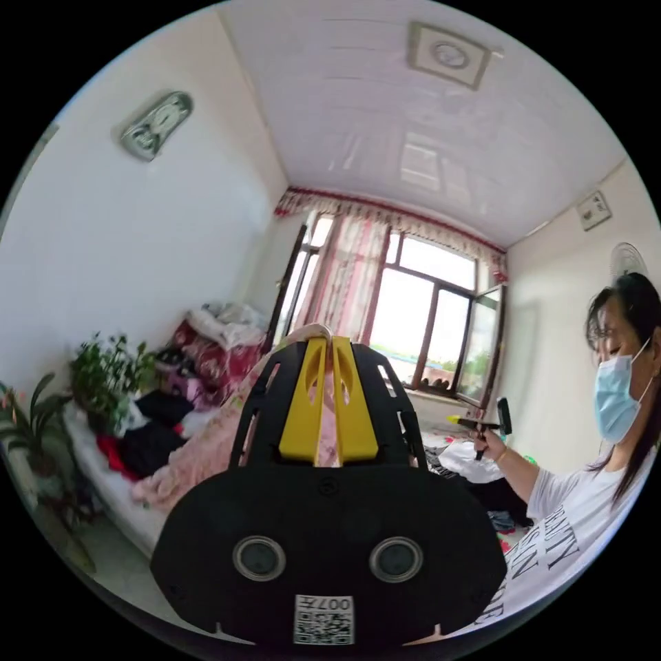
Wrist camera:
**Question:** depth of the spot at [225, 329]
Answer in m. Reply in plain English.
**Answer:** The camera sees the spot at [225, 329] at a depth of 1.73m.

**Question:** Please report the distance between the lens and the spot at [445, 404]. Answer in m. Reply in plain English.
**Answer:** As far as I can tell, the spot at [445, 404] is 2.34m from the camera.

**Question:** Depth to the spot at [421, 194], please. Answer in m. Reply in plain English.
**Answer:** Seen from the camera, the spot at [421, 194] lies at a depth of 2.09m.

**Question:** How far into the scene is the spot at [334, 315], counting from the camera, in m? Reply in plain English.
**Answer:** The camera's distance to the spot at [334, 315] comes out to 2.59m.

